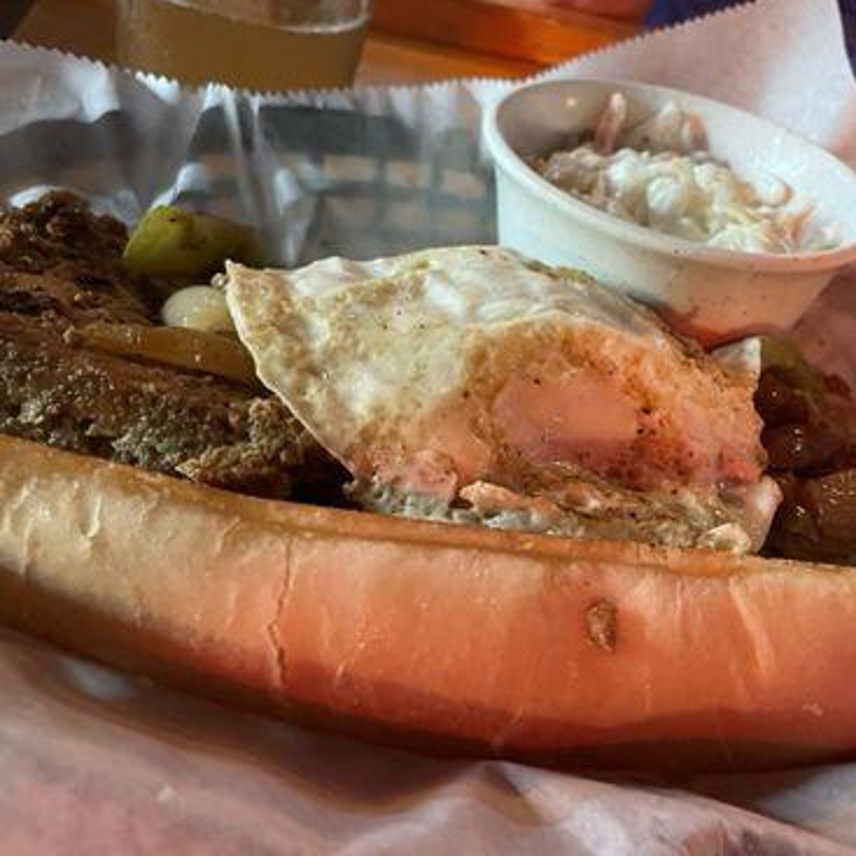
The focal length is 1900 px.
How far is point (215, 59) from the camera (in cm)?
45.2
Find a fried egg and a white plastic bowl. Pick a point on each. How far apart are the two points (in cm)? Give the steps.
Fried egg: at (507, 397), depth ≈ 34.8 cm
White plastic bowl: at (665, 257), depth ≈ 39.3 cm
Difference across the image ≈ 4.4 cm
Depth difference = 39.3 − 34.8 = 4.5 cm
Distance = √(difference across the image² + depth difference²) = √(4.4² + 4.5²) = 6.3 cm
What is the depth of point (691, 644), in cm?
32.9
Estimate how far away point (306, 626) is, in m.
0.320
